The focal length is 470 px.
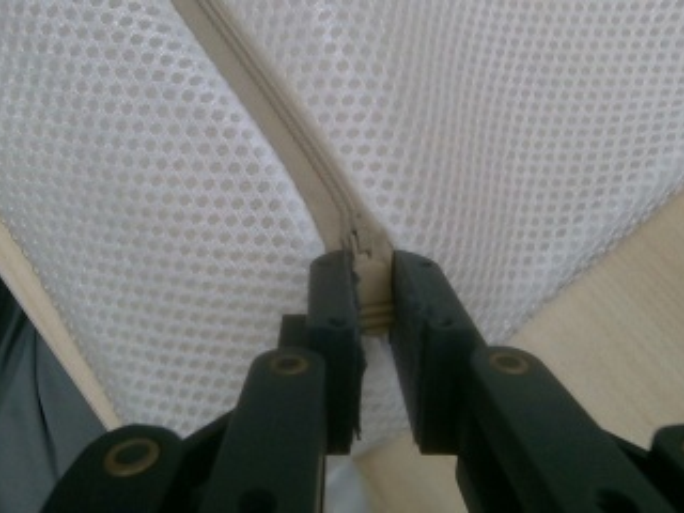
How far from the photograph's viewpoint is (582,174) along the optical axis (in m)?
0.145

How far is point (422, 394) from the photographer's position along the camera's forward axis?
0.076 m

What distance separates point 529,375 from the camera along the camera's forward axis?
0.218 feet

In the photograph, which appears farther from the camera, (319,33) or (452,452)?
(319,33)

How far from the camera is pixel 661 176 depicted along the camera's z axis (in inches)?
5.79

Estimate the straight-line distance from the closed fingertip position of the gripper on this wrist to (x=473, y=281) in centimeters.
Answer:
3.0

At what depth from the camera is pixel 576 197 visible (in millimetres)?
145

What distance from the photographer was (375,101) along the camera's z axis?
13.1 cm

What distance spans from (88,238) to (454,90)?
4.30 inches

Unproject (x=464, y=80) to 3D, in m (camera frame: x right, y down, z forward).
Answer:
(0.037, -0.053, 0.142)

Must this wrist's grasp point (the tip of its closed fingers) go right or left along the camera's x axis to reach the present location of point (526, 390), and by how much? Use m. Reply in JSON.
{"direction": "right", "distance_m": 0.020}

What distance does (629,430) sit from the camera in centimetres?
14.2

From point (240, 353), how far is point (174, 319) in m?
0.018

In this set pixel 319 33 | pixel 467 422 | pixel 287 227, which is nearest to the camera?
pixel 467 422

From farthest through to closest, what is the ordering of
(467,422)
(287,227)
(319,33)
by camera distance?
1. (319,33)
2. (287,227)
3. (467,422)

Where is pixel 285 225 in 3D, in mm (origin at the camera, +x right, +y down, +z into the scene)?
(-12, -7, 99)

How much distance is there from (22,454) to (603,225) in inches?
9.88

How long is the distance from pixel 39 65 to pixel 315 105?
6.5 centimetres

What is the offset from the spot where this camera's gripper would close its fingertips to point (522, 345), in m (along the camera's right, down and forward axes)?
(0.049, 0.020, 0.028)

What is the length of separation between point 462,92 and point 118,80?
0.095 meters

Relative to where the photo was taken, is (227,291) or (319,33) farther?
(319,33)

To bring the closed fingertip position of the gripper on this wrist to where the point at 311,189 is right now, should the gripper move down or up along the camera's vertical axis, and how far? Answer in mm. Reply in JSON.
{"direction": "up", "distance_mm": 21}

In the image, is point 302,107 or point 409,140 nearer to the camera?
point 302,107

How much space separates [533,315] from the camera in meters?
0.143

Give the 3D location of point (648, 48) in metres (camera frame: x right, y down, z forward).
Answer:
(0.097, -0.066, 0.149)

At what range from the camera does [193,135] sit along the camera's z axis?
3.98 inches

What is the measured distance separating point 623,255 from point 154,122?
5.54 inches
